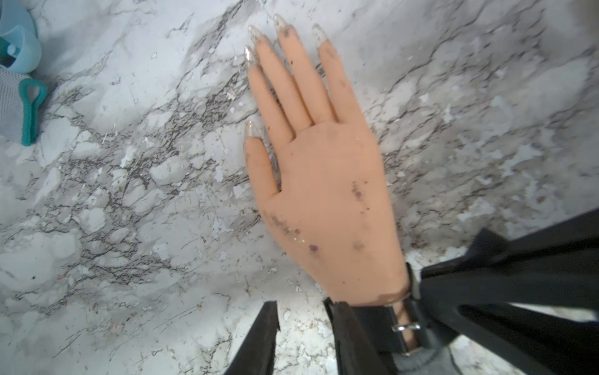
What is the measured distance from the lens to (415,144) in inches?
6.03

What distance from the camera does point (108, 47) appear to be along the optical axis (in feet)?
0.71

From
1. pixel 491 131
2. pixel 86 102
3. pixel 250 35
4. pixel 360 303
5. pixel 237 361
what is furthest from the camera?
pixel 86 102

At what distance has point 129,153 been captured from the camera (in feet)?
0.66

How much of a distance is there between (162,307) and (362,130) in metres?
0.21

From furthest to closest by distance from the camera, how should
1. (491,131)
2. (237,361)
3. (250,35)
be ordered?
(250,35)
(491,131)
(237,361)

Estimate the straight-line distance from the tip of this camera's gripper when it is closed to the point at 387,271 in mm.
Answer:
49

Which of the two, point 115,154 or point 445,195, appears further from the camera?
point 115,154

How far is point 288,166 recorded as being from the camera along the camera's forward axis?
13.6 cm

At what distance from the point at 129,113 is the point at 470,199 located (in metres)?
0.30

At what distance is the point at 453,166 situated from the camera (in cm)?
14.7

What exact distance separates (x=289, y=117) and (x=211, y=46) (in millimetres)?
114

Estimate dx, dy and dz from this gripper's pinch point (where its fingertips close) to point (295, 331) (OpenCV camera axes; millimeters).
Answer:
(-5, 49, 64)

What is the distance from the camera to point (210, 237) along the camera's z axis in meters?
0.18

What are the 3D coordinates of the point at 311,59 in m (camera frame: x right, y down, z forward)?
(0.008, -0.102, 0.174)

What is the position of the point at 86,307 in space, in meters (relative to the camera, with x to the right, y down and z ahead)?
(-0.203, 0.102, 0.197)

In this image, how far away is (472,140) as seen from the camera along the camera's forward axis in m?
0.15

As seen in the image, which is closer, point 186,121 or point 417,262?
point 417,262

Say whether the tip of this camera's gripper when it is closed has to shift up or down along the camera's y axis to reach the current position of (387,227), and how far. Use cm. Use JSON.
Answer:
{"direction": "up", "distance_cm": 3.2}

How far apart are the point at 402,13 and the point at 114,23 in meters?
0.28

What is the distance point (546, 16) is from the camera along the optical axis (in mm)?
143

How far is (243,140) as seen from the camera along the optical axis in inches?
7.05

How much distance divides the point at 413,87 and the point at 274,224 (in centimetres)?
13.8

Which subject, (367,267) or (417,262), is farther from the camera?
(417,262)

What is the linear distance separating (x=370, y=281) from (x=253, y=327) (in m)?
0.07

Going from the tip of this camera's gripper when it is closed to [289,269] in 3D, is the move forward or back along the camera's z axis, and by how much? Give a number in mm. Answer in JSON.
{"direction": "forward", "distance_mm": 68}

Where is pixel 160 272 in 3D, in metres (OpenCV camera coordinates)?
(-0.125, 0.067, 0.185)
